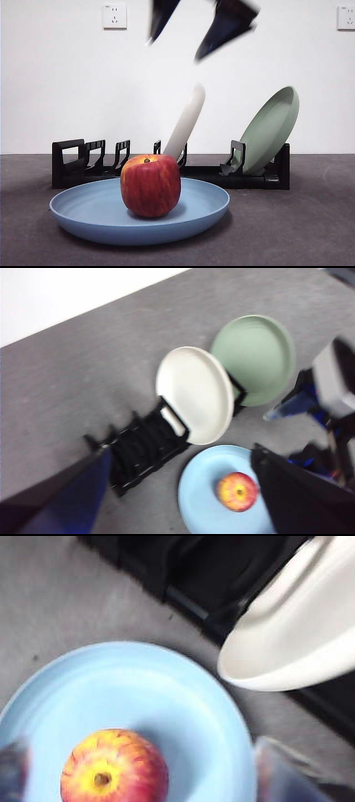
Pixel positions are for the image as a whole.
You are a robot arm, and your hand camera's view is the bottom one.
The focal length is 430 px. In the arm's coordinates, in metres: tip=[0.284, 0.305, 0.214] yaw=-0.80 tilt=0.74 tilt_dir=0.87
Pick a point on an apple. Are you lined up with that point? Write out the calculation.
Apple: at (114, 783)
Spot straight below the gripper: (163, 791)
Error right in the image ≈ -0.030 m
Error up in the image ≈ 0.003 m
Image right, in the arm's axes = (cos(yaw), sin(yaw)) = (cos(-0.80), sin(-0.80)) = (0.697, -0.717)
Image up, in the arm's axes = (-sin(yaw), cos(yaw)) = (0.717, 0.697)
Move = error right × image right + error up × image up = -0.030 × (0.697, -0.717) + 0.003 × (0.717, 0.697) = (-0.019, 0.024) m
Goal = tip + move = (0.284, 0.305) + (-0.019, 0.024) = (0.265, 0.329) m
Distance to move = √((-0.019)² + 0.024²) = 0.031 m
Lined up (within 0.02 m)? 0.031 ≥ 0.02, so no
